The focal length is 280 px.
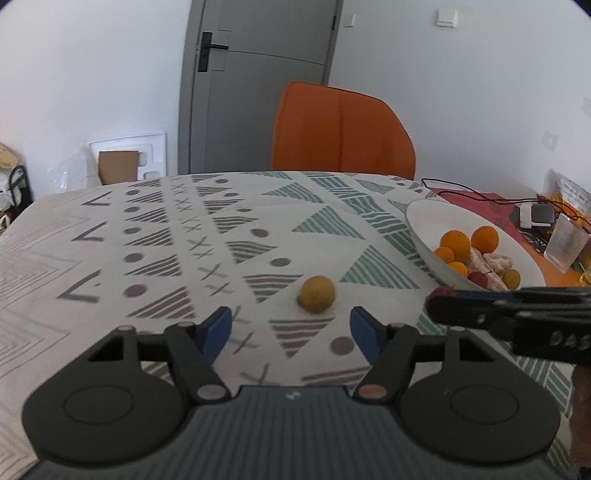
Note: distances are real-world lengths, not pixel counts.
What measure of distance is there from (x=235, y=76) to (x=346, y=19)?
2.526 feet

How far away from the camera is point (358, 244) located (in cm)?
28.4

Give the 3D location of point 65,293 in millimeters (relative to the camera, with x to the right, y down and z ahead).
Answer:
(-181, 38, 161)

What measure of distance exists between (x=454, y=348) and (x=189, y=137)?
5.196ft

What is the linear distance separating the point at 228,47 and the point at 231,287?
1.49 m

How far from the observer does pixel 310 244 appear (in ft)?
0.89

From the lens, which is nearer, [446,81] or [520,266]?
[520,266]

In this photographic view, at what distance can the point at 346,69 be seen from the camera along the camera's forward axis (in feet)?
4.33

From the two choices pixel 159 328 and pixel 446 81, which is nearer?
pixel 159 328

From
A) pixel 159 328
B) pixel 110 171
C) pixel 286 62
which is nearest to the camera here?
pixel 159 328

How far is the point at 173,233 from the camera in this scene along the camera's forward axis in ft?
0.82

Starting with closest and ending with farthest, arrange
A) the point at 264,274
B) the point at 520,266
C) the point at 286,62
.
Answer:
the point at 264,274, the point at 520,266, the point at 286,62

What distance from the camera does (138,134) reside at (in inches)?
48.89

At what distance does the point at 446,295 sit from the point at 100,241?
0.29 meters

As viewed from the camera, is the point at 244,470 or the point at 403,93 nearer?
the point at 244,470

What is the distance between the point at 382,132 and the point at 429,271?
0.62m

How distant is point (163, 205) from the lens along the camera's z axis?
0.961 feet

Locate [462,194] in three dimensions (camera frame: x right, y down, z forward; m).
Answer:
(0.404, -0.122, 0.554)

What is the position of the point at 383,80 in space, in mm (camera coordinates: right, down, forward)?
(440, -802, 1104)

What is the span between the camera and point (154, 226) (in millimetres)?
255

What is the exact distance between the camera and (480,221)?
331mm

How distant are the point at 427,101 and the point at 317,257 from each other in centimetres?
103.8

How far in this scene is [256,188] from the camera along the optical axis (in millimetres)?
362
